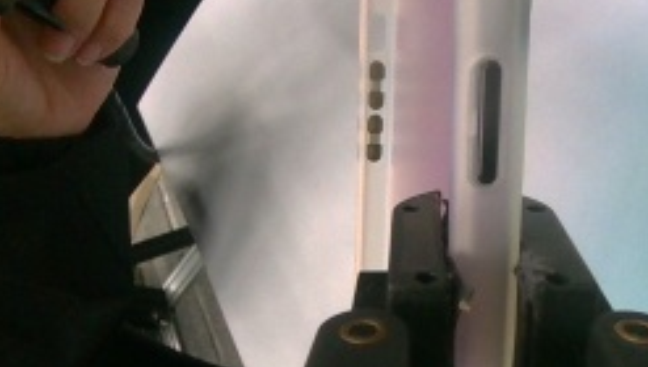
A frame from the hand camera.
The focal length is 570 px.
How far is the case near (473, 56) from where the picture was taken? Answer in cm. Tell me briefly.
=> The case near (473, 56) lies at roughly 6.6cm from the camera.
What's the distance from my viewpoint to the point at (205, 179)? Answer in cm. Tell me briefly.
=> The z-distance from the camera to the point at (205, 179) is 40.0cm.
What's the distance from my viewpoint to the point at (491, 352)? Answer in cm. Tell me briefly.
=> From where the picture was taken, the point at (491, 352) is about 7.7cm away.
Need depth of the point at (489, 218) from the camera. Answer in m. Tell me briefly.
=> Along the camera's viewing axis, the point at (489, 218) is 0.069m out.
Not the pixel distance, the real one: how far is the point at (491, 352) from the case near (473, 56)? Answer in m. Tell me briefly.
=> Measured point to point, the point at (491, 352) and the case near (473, 56) are 0.041m apart.
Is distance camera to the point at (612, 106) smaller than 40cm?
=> yes
